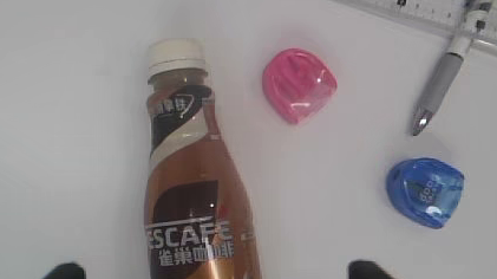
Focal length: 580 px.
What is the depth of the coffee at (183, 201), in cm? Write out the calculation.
Physical size ≈ 5.3 cm
Edge pixels: (144, 206), (247, 194)
Size in the image = √((247 - 144)² + (206 - 194)²) = 104 px
Depth = focal length × physical size / size in the image = 580 × 5.3 / 104 = 29.6 cm
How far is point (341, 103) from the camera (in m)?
0.36
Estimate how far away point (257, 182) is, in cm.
34.5
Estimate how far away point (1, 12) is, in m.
0.34
